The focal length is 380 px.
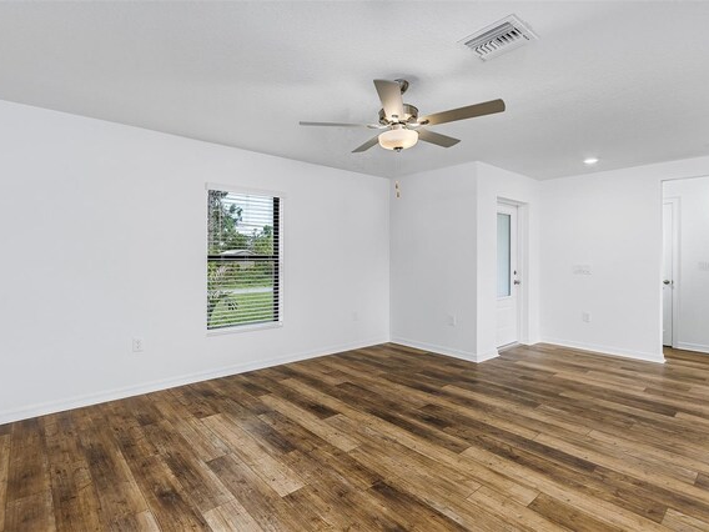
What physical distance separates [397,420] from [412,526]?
4.05 feet

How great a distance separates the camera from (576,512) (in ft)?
6.54

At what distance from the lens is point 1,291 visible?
2.92 meters

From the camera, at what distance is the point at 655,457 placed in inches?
101

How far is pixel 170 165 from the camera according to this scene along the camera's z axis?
378 cm

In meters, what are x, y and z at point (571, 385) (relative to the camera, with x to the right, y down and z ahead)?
(2.25, 1.25, 4.00)

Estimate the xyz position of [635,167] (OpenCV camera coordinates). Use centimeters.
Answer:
(372, -130, 511)

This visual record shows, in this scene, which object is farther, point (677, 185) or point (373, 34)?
point (677, 185)

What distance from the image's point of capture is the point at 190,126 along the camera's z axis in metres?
3.56

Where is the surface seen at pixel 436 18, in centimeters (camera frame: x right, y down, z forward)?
(42, -128, 197)

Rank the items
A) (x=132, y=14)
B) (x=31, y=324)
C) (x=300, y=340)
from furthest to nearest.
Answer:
(x=300, y=340), (x=31, y=324), (x=132, y=14)

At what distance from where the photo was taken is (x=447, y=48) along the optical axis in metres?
2.25

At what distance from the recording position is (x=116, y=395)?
3.45m

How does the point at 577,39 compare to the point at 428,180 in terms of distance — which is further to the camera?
the point at 428,180

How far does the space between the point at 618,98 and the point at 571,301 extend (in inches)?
138

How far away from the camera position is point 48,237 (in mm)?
3114

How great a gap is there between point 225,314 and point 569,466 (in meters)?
3.45

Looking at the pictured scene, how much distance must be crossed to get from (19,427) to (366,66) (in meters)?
3.72

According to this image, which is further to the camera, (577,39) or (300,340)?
(300,340)

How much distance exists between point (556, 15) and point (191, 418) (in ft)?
12.0

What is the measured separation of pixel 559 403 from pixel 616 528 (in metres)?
1.72

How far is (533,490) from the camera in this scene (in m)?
2.17

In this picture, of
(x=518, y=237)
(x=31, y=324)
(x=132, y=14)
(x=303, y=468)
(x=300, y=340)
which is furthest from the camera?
(x=518, y=237)
